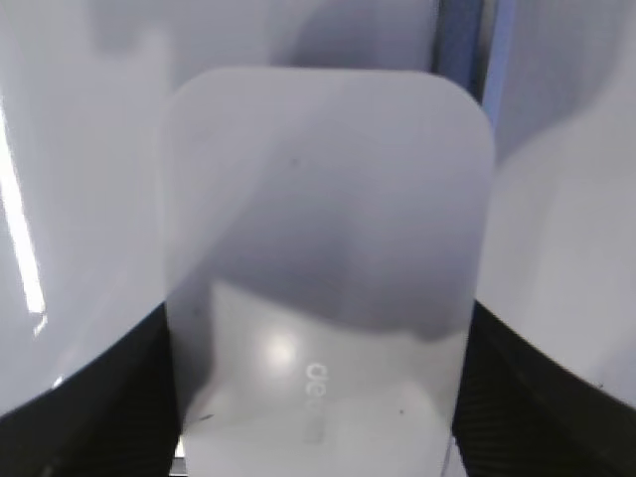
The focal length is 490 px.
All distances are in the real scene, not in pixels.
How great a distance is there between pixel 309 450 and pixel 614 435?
63 millimetres

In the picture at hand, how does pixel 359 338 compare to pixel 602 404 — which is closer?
pixel 602 404

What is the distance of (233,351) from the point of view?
0.101m

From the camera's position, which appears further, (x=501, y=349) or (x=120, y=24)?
(x=120, y=24)

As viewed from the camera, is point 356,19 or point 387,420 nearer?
point 387,420

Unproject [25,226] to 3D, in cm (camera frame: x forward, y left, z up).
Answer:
(15.3, 9.2, -0.2)

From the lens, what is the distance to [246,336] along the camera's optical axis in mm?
100

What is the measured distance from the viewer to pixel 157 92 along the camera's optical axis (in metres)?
0.137

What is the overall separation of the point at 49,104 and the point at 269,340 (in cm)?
9.5

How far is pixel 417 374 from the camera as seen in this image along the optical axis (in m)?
0.102

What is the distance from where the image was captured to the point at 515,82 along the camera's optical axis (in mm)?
137

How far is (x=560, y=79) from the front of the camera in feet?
0.449

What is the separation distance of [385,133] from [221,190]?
0.032 metres

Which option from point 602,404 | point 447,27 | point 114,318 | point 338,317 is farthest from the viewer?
point 114,318

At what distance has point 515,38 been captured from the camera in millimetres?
133

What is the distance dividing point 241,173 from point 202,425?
5.7cm

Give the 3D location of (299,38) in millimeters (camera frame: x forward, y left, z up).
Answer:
(130, 6, 48)

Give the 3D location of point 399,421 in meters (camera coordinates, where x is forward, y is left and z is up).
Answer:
(0.106, -0.017, -0.043)

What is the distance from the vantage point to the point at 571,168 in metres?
0.147

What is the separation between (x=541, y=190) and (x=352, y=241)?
3.32 inches

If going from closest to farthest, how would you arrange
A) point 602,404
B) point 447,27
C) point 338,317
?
point 602,404, point 338,317, point 447,27

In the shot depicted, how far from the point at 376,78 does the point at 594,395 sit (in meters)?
0.063

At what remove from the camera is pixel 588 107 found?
0.140 meters
